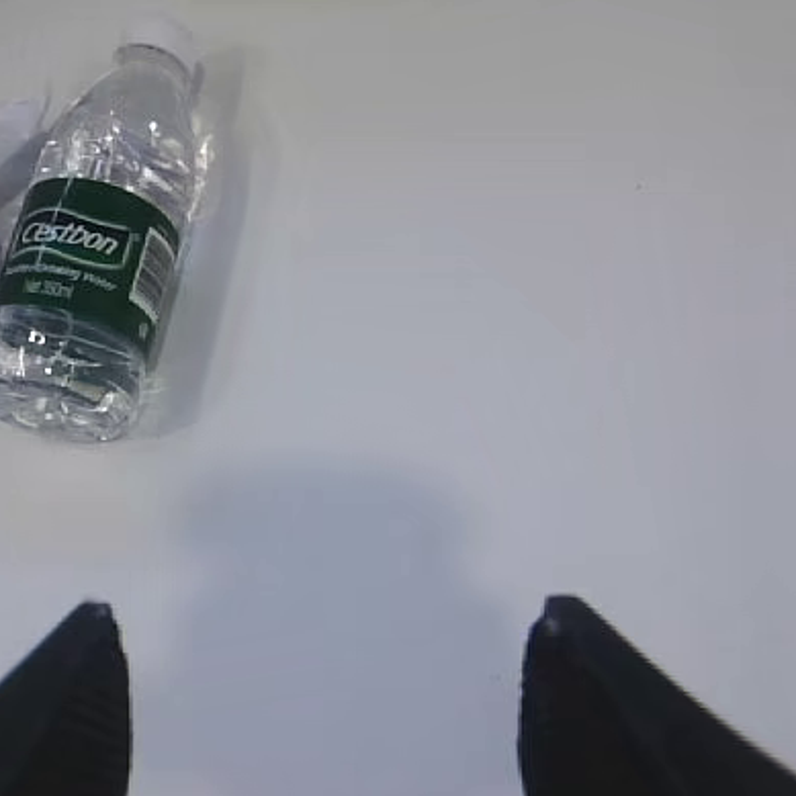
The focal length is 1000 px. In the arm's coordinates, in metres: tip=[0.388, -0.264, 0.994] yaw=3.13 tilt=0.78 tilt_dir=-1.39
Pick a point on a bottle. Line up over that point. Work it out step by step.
Bottle: at (89, 252)
Spot straight below the gripper: (430, 711)
Offset right in the picture ≈ -0.109 m
Offset up in the picture ≈ 0.154 m
Picture right, in the arm's axes = (cos(yaw), sin(yaw)) = (cos(3.13), sin(3.13)) = (-1.000, 0.012)
Picture up, in the arm's axes = (-sin(yaw), cos(yaw)) = (-0.012, -1.000)
Move = offset right × picture right + offset up × picture up = -0.109 × (-1.000, 0.012) + 0.154 × (-0.012, -1.000) = (0.107, -0.155) m
New position = tip + move = (0.388, -0.264) + (0.107, -0.155) = (0.495, -0.419) m
Length of the move = √(0.107² + (-0.155)²) = 0.188 m
Lined up already (within 0.02 m)? 0.188 ≥ 0.02, so no
